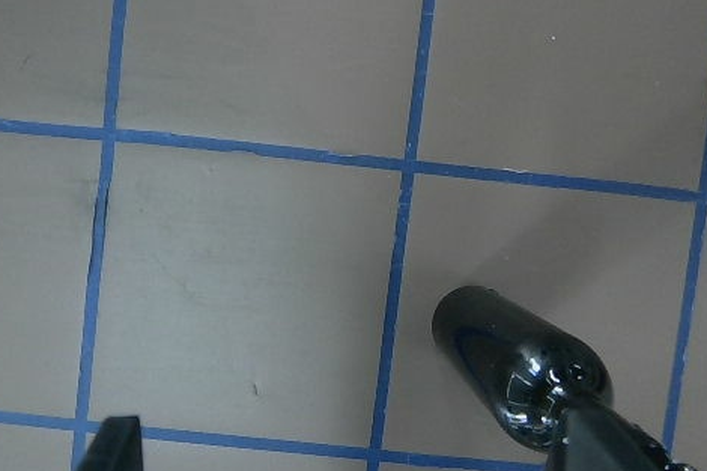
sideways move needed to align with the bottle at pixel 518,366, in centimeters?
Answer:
Relative to the jaws, the side-to-side position of the bottle at pixel 518,366 is 12.0 cm to the right.
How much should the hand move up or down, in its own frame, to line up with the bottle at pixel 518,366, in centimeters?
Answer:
The gripper's vertical error to the bottle at pixel 518,366, expressed in its own frame, is 8.1 cm down.
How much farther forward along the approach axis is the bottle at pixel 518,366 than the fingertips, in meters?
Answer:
Along where the gripper points, the separation between its tips and the bottle at pixel 518,366 is 0.248 m.
